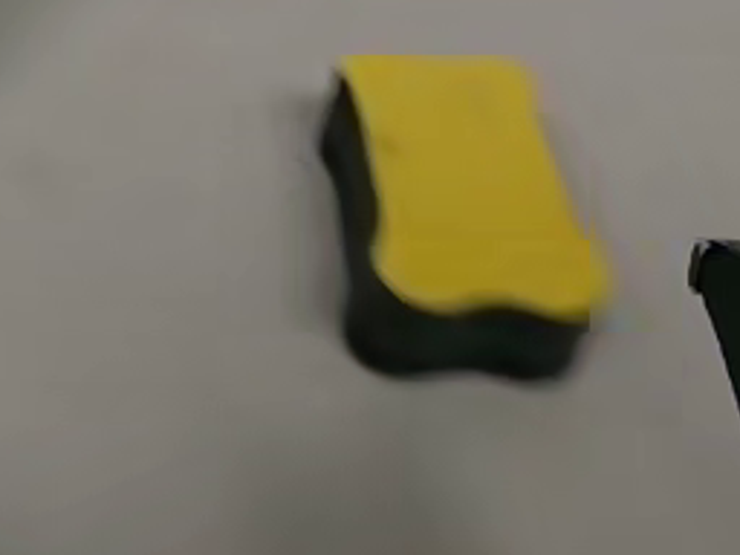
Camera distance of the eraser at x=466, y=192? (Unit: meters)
0.188 m

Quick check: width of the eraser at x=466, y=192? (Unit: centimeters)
3.9 cm

